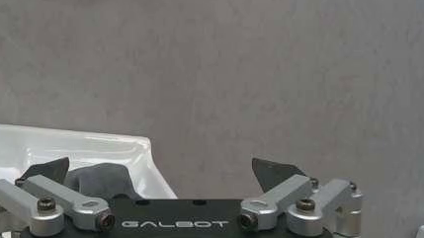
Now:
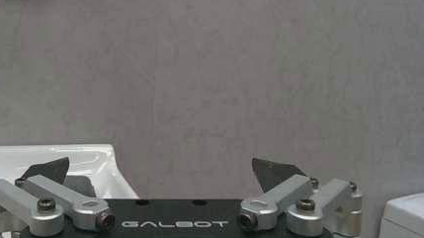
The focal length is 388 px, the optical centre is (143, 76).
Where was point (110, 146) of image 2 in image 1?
[147, 139]
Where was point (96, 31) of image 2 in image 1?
[144, 28]
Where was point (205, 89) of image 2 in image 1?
[244, 93]
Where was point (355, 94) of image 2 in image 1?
[397, 113]
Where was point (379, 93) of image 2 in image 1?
[423, 114]
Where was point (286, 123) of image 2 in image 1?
[322, 135]
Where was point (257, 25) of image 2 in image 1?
[302, 35]
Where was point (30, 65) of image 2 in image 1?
[80, 55]
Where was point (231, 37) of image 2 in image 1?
[275, 44]
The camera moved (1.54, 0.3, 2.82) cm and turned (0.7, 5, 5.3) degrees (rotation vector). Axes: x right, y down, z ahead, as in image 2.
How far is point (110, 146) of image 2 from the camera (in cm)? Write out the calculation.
In image 1: (147, 139)
Lens distortion: small
With the camera's turn undone = (147, 139) rotated by (-0.7, -5, -5.3) degrees = (119, 145)
Disparity in x = 119 - 110 = 9 px, too small to triangulate
Depth: about 68.4 cm
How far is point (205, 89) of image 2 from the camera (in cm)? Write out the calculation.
In image 1: (244, 93)
Lens distortion: small
With the camera's turn undone = (244, 93) rotated by (-0.7, -5, -5.3) degrees = (210, 90)
Disparity in x = 210 - 205 = 5 px, too small to triangulate
Depth: about 75.8 cm
